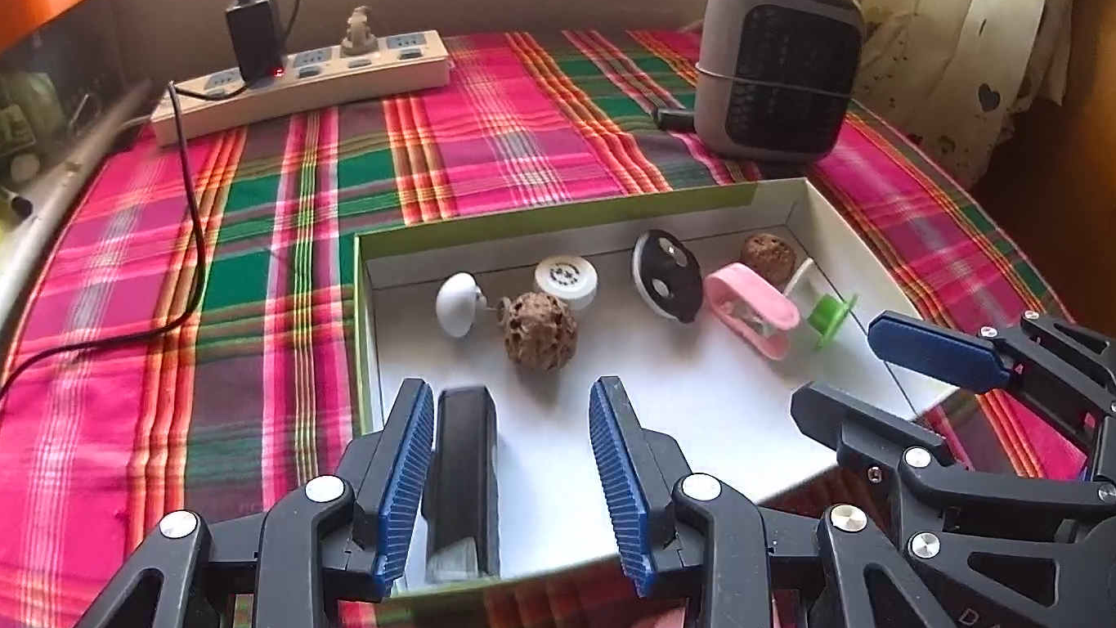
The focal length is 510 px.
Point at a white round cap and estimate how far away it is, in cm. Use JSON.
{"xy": [567, 280], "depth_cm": 21.3}
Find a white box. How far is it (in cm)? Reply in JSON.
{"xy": [829, 231], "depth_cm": 23.4}
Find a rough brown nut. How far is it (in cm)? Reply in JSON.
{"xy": [540, 338], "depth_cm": 18.5}
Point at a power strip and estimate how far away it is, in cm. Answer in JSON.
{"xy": [306, 84], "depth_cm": 35.2}
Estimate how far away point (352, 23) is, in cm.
37.6
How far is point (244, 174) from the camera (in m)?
0.31
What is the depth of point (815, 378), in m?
0.20
